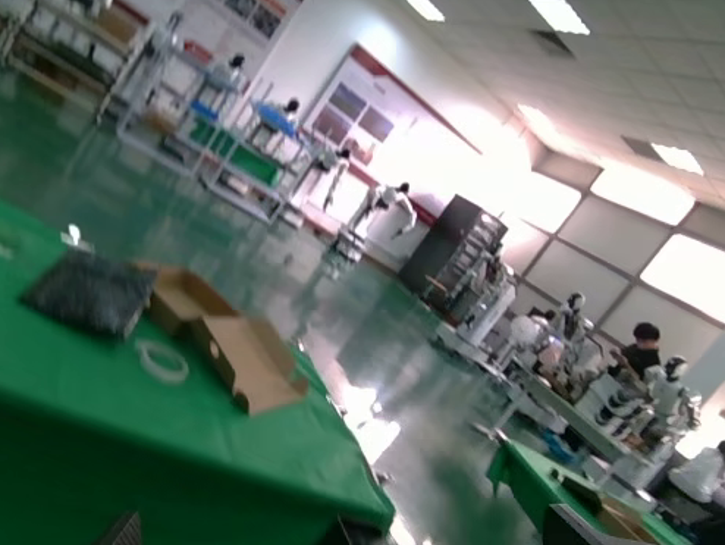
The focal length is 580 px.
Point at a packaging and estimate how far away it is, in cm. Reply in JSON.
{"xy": [245, 348], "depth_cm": 117.5}
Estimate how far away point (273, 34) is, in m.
7.765
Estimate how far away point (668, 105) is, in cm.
600.3
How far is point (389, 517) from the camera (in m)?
1.044
